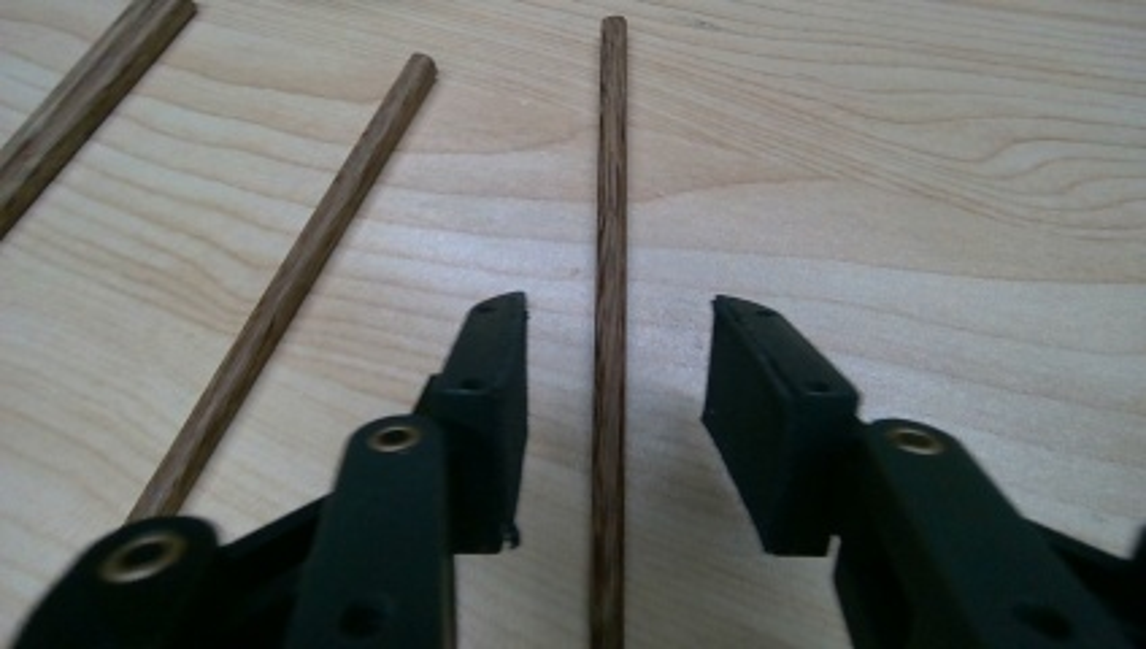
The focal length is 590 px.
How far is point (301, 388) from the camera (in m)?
0.13
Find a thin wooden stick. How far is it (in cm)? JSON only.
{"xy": [98, 85], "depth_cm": 16.0}
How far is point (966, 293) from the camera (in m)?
0.13
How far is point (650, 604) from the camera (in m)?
0.11
